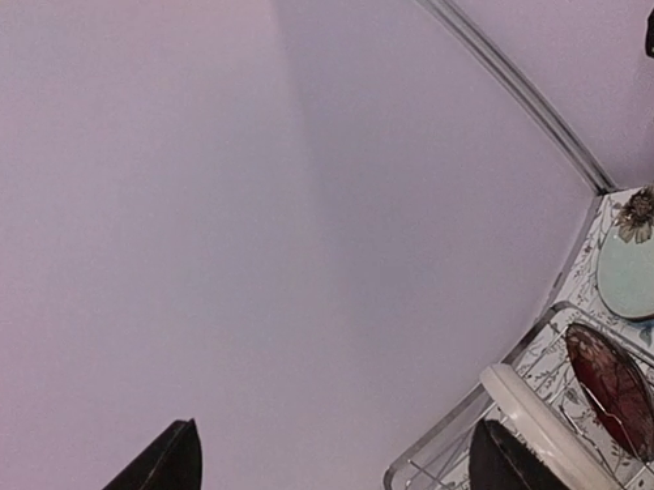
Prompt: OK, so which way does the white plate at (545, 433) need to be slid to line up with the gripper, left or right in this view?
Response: Left

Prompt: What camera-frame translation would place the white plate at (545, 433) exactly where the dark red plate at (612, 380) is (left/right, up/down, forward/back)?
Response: Right by 9 cm, up by 1 cm, forward by 5 cm

